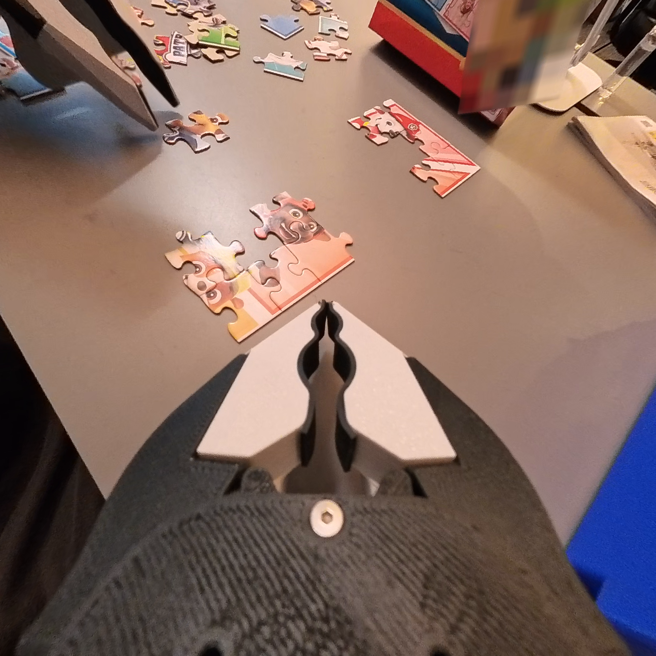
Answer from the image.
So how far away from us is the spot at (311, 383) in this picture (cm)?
Looks like 15.8 cm.
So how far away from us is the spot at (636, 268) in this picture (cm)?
Looks like 24.3 cm.
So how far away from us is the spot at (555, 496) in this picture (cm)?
Looks like 15.6 cm.
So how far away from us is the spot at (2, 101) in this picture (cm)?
Looks like 20.0 cm.
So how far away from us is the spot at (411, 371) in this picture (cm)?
Looks like 8.8 cm.
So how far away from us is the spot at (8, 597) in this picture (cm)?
Looks like 15.0 cm.
